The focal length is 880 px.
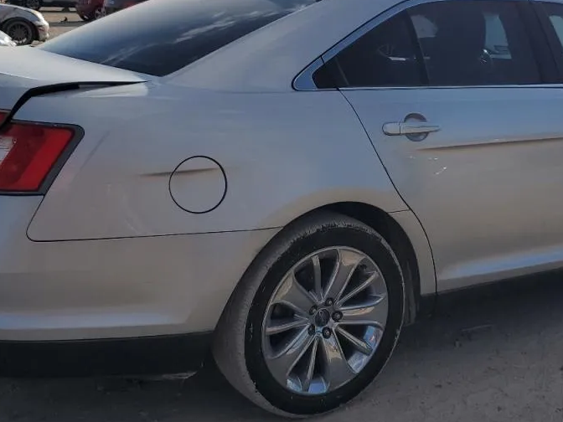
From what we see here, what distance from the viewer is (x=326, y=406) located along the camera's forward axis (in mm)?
3395

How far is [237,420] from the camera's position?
3409 millimetres

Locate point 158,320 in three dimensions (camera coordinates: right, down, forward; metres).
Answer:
(-0.40, 0.36, 2.98)

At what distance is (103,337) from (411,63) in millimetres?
1642

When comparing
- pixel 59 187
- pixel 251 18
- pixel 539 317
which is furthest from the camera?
pixel 539 317

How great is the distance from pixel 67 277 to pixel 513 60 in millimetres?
2210

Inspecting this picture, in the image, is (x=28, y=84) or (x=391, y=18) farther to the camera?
(x=391, y=18)

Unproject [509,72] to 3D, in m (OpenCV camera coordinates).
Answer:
(1.02, -0.62, 3.86)

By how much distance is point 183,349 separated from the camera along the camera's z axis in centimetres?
306

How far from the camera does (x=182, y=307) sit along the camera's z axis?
9.82 ft

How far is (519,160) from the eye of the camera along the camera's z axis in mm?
3712

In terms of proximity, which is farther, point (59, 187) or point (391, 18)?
point (391, 18)

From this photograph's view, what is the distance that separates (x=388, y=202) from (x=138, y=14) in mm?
1460

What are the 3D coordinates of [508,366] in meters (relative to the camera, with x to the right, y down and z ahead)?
(1.01, 0.69, 3.86)

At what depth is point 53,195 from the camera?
2772mm

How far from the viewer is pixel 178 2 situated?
3934 mm

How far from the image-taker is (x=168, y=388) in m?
3.70

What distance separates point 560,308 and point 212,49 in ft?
7.90

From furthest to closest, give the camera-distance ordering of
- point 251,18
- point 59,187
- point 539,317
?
1. point 539,317
2. point 251,18
3. point 59,187

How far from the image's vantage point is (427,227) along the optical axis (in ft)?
11.5

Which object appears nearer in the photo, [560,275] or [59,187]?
[59,187]

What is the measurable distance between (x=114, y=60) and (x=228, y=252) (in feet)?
3.08

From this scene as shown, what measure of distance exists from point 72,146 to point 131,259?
16.0 inches
